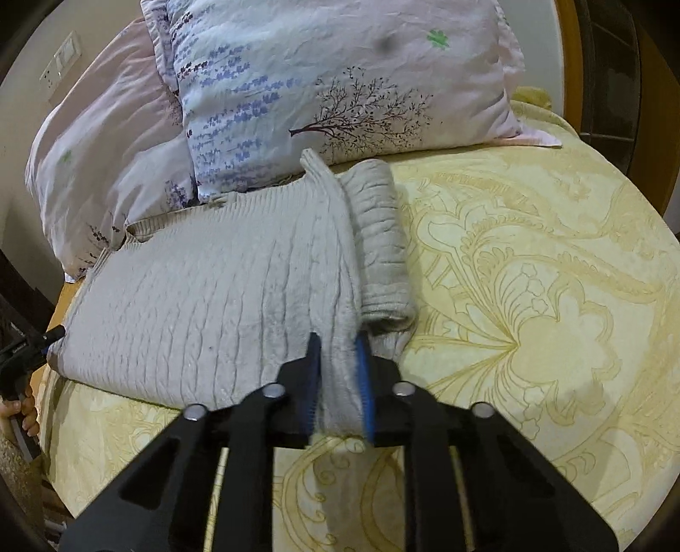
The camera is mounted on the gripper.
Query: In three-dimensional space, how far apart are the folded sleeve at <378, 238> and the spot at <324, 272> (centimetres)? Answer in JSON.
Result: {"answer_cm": 3.8}
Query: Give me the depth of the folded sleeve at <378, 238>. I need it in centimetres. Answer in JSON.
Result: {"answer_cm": 15.0}
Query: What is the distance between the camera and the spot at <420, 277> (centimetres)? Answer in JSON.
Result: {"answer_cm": 15.8}
